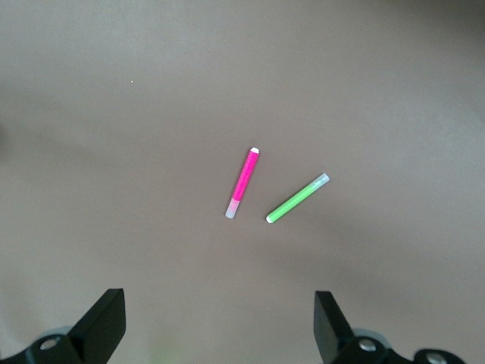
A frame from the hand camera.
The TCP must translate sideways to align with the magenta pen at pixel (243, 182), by 0.012m right.
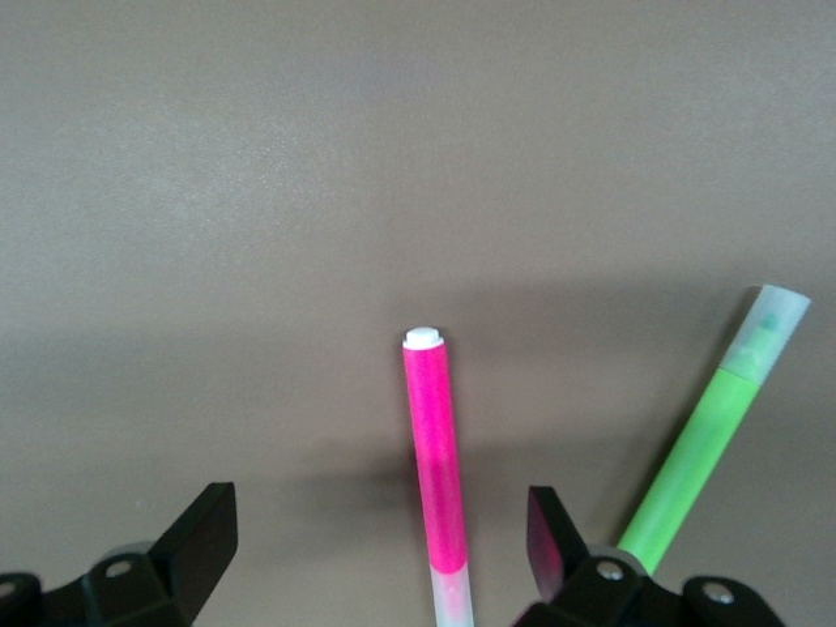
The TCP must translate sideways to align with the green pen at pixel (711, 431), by 0.119m right.
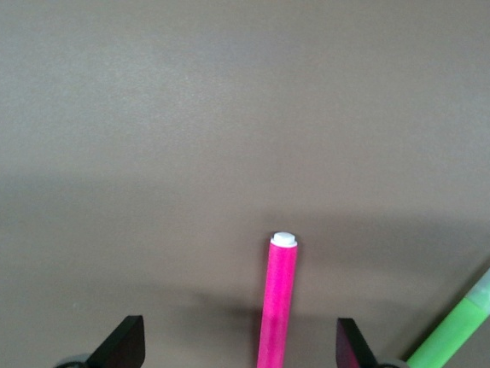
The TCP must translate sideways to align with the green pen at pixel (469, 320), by 0.127m right.
